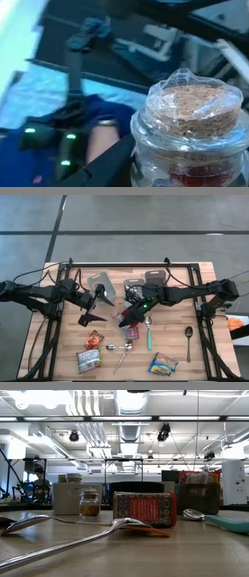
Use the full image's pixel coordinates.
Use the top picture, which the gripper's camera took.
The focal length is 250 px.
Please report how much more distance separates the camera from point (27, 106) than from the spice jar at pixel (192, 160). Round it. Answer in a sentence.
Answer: That's about 2.4 m.
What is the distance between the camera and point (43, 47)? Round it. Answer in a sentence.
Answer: It's roughly 2.9 m from the lens.
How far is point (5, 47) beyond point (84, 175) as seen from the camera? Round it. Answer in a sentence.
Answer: My estimate is 3.0 m.
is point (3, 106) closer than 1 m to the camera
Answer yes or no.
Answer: No
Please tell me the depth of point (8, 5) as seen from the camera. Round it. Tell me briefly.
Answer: 3.5 m, roughly.
